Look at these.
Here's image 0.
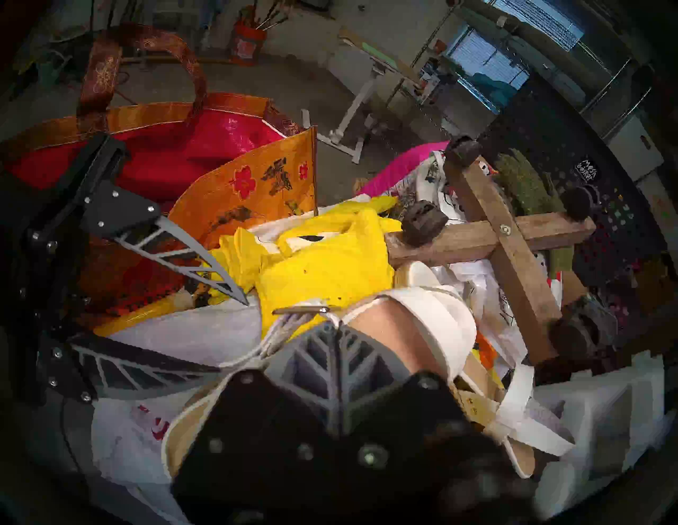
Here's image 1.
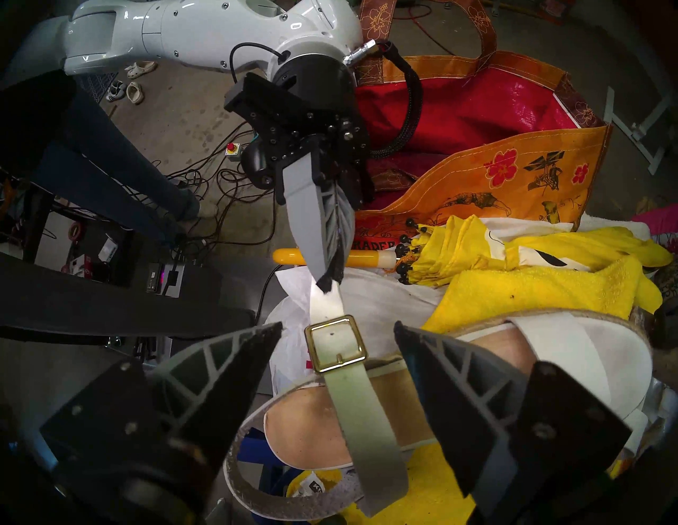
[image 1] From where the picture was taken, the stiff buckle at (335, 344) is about 13.1 cm away.
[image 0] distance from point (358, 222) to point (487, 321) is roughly 22.9 cm
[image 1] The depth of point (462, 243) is 23.7 cm.
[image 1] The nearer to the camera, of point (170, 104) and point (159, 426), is point (159, 426).
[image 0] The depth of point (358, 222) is 34.6 cm.
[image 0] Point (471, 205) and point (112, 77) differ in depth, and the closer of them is point (112, 77).
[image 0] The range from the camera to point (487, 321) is 34.2 cm.
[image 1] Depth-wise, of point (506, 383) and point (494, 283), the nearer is point (506, 383).
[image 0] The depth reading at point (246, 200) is 30.0 cm.
